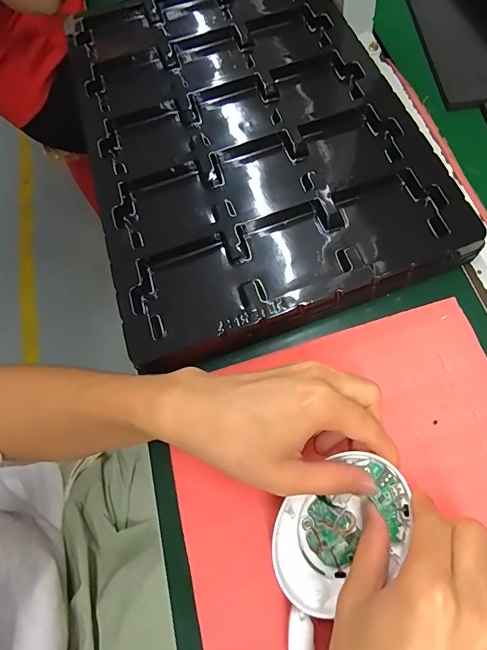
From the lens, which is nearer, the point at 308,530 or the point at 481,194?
the point at 308,530

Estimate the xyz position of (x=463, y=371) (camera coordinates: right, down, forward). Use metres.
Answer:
(0.174, 0.036, 0.298)

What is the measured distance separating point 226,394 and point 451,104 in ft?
1.282

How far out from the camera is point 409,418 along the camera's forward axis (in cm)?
29.4

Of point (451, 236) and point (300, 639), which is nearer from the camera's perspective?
point (300, 639)

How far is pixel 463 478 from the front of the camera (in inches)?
10.74

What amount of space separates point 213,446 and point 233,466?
0.017 metres

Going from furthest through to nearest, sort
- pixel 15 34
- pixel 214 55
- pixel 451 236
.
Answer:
pixel 15 34, pixel 214 55, pixel 451 236

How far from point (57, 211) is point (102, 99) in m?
0.961

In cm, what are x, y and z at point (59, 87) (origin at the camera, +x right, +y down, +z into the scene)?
(-30.8, -40.8, 70.3)

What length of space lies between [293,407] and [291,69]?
367mm

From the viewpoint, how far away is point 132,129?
0.425 m

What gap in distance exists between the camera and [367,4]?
41.1cm

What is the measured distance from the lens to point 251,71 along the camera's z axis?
40.7 cm

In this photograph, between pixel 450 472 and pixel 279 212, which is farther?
pixel 279 212

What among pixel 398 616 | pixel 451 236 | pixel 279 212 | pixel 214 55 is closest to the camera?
pixel 398 616

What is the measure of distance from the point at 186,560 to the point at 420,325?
0.803 feet

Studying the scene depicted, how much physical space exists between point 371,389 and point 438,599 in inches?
4.63

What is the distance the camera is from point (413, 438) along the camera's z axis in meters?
0.287

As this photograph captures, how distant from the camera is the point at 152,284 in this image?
1.165 feet

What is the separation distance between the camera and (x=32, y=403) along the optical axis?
1.079 feet

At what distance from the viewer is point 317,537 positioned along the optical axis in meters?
0.277

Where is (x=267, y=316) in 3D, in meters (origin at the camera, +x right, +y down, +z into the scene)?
(0.021, -0.007, 0.314)
